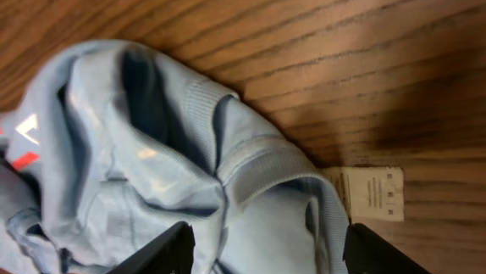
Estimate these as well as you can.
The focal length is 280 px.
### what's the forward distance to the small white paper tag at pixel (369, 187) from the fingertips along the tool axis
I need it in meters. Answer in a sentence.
Along the gripper's pointing direction, the small white paper tag at pixel (369, 187) lies ahead of the fingertips by 0.03 m.

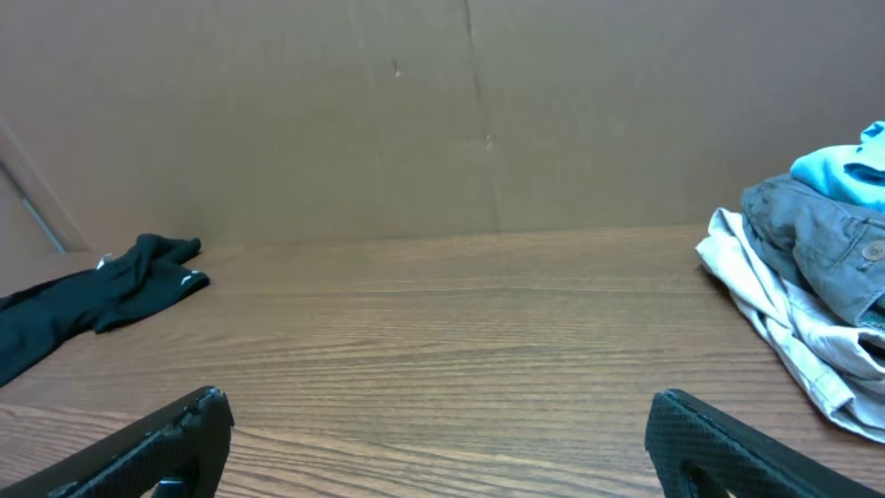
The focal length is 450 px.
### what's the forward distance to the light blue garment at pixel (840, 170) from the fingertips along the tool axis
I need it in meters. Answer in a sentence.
Along the gripper's pointing direction, the light blue garment at pixel (840, 170) lies ahead of the fingertips by 0.28 m.

